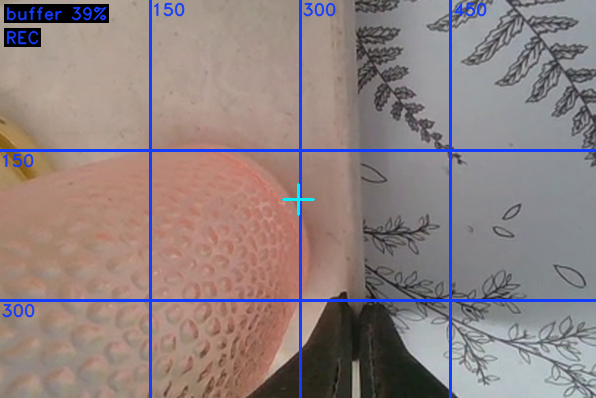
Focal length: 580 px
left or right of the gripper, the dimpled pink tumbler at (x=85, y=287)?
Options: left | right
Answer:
left
